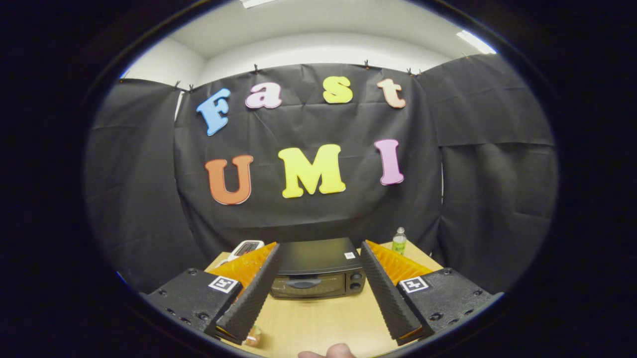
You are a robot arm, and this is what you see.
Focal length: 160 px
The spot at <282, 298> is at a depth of 415 mm.
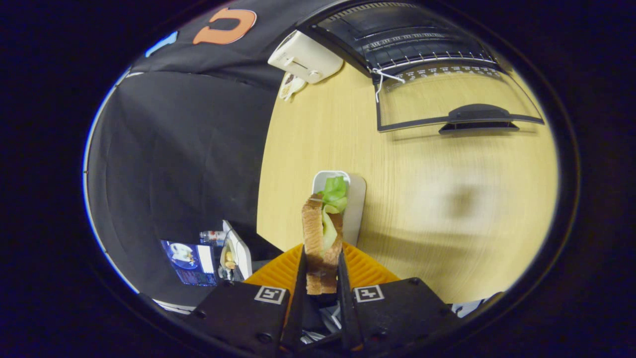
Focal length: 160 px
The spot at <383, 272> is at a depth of 84 mm.
